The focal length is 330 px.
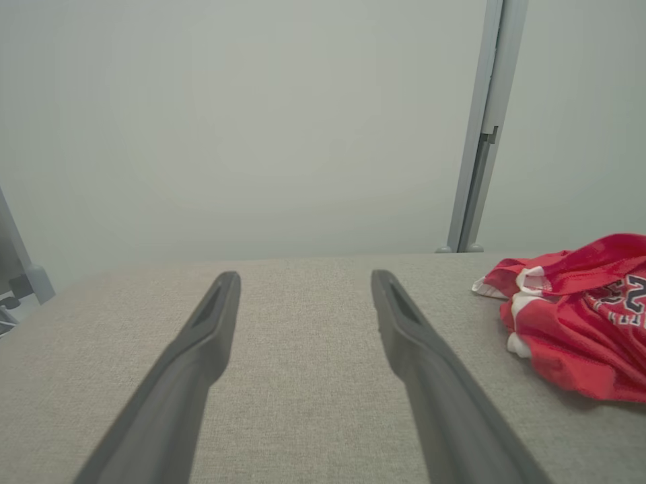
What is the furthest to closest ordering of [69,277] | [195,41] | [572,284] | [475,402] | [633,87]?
[69,277]
[633,87]
[195,41]
[572,284]
[475,402]

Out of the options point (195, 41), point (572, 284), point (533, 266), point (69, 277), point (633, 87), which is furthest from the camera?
point (69, 277)

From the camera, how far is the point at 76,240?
0.709 metres

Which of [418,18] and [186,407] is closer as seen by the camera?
[186,407]

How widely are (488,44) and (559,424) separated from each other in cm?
63.4

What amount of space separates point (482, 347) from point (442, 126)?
0.507 meters

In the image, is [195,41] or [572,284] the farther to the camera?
[195,41]

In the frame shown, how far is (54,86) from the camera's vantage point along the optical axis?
0.569 m

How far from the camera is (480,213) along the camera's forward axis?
29.83 inches

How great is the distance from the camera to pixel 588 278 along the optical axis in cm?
25.5

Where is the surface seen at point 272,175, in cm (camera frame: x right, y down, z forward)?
(-10.5, -13.7, 68.0)

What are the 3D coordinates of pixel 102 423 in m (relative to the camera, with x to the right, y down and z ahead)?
(-0.154, 0.128, 0.226)

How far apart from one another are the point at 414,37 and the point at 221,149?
41.2 centimetres

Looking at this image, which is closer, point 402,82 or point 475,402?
point 475,402

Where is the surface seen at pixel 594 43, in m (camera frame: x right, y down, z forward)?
(0.506, -0.370, 0.605)

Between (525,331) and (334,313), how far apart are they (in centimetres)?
16.0

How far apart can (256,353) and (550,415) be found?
218mm

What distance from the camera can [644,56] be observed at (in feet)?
2.014

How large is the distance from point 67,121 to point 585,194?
1.082 meters

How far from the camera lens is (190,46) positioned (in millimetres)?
566

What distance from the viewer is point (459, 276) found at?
0.399m

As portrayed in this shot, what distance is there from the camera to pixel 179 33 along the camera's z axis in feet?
1.821

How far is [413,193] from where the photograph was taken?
0.724m
